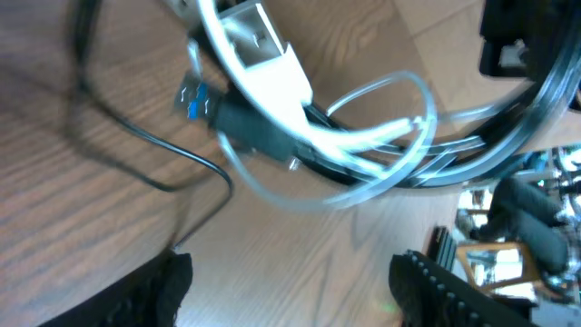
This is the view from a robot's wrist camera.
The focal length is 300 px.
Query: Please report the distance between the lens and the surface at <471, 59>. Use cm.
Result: roughly 71.3 cm
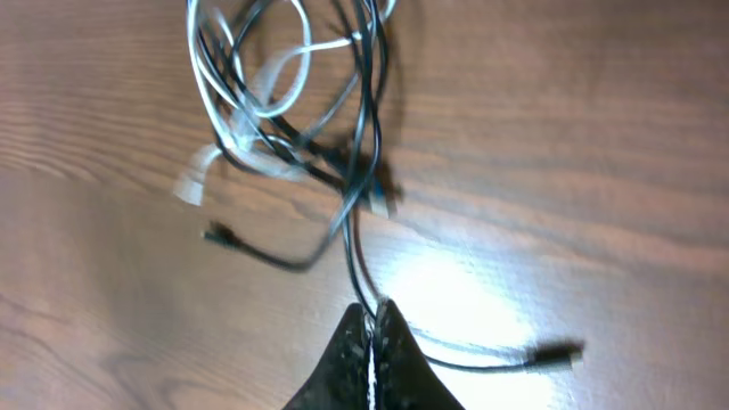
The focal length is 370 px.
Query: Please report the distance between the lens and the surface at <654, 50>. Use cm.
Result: roughly 17.3 cm
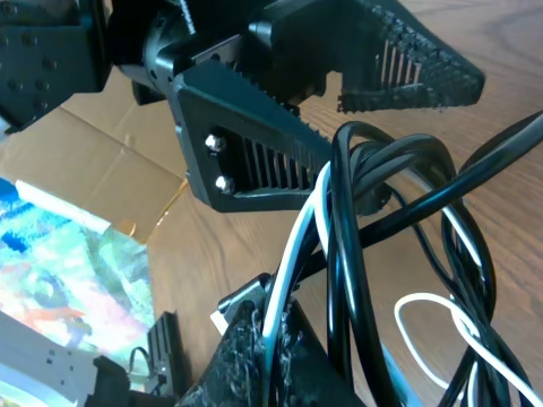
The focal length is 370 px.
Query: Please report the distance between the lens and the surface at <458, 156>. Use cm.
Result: roughly 39.7 cm
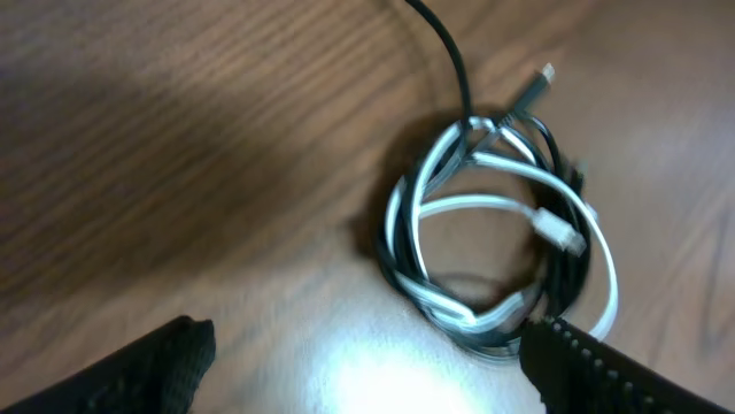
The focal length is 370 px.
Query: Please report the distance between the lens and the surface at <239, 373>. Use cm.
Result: roughly 16.4 cm
